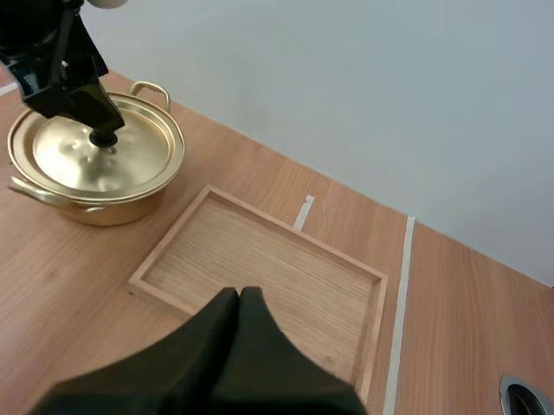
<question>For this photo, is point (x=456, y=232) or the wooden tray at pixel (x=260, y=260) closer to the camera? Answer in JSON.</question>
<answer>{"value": "wooden tray at pixel (x=260, y=260)"}</answer>
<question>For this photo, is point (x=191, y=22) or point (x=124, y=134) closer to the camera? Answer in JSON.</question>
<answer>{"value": "point (x=124, y=134)"}</answer>
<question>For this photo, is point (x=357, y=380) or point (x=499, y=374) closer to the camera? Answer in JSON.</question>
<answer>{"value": "point (x=357, y=380)"}</answer>
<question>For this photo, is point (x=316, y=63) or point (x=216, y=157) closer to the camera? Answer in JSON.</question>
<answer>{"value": "point (x=316, y=63)"}</answer>
